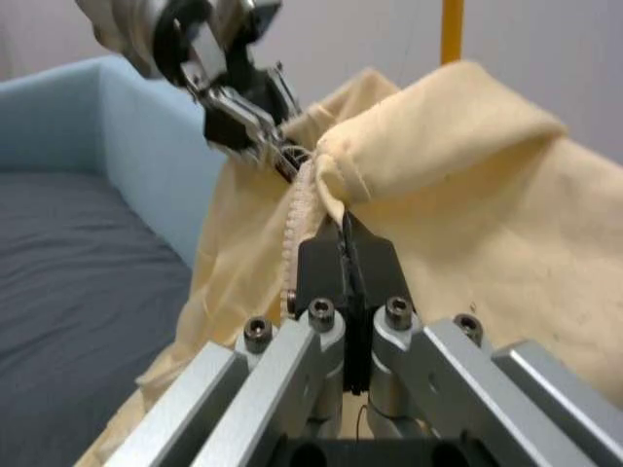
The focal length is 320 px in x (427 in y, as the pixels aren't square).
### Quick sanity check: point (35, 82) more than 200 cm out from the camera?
No

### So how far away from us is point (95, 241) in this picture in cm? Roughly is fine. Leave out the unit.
95

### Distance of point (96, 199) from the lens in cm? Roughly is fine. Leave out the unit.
114

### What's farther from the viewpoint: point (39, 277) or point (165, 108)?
point (165, 108)

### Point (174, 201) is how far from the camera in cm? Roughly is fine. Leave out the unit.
108

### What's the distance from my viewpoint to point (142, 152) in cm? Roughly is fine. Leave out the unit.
116

